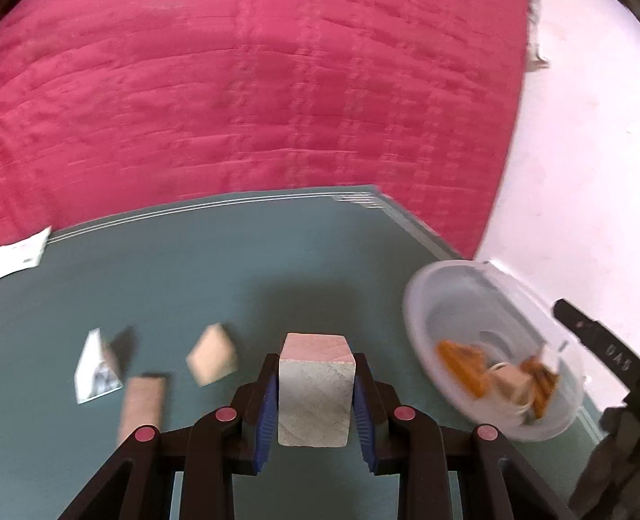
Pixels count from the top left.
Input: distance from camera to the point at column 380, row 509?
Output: Looks like 0.118 m.
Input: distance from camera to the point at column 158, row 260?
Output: Looks like 0.293 m.
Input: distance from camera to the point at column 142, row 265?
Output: Looks like 0.282 m.
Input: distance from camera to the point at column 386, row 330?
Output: Looks like 0.249 m.
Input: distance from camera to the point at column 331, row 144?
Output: Looks like 0.490 m.
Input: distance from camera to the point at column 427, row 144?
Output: Looks like 0.561 m.
